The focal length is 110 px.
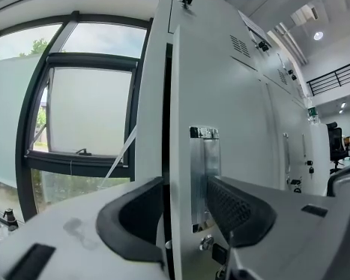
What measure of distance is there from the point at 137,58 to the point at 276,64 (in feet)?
3.261

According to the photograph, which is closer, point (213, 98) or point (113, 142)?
point (213, 98)

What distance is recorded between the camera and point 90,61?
2.212ft

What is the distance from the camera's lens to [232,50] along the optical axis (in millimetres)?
198

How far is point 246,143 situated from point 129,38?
139.6cm

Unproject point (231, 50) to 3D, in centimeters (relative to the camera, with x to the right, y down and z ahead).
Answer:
(13.2, -20.8, 19.7)

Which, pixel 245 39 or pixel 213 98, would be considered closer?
pixel 213 98

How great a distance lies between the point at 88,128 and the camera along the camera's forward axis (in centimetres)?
81.5

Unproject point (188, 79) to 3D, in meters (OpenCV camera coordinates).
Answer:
(0.015, -0.069, 0.117)

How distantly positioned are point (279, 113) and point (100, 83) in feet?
3.798

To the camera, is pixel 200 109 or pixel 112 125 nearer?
pixel 200 109

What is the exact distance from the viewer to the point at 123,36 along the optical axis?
835mm

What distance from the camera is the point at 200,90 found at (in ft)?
0.399

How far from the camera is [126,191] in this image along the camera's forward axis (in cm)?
7.1

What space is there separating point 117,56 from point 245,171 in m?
1.111

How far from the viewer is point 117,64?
75.7 centimetres

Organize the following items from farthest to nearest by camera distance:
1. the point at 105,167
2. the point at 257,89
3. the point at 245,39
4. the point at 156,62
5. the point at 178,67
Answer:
the point at 105,167
the point at 245,39
the point at 257,89
the point at 156,62
the point at 178,67

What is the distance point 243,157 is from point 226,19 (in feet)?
1.395

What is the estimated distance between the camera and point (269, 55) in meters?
0.295

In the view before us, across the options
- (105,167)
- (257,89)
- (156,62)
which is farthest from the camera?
(105,167)

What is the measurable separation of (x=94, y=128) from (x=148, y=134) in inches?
37.23

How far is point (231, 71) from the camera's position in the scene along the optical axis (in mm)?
145

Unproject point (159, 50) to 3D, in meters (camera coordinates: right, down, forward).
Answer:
(-0.025, -0.132, 0.137)
